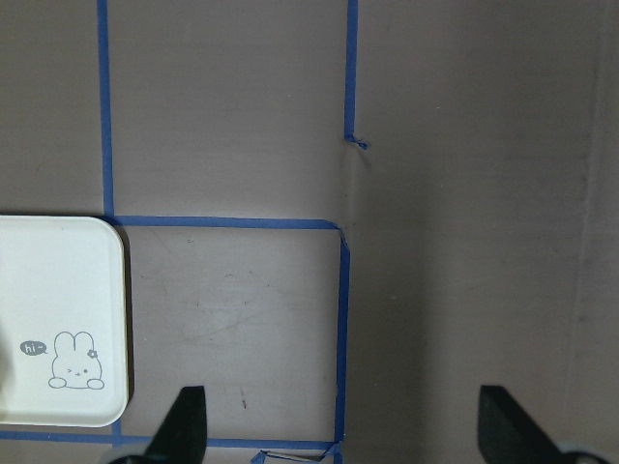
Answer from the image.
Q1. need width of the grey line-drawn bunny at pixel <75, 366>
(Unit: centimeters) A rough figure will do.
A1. Around 5 centimeters, I'd say.

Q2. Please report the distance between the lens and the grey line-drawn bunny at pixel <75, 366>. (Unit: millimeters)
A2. Roughly 476 millimeters.

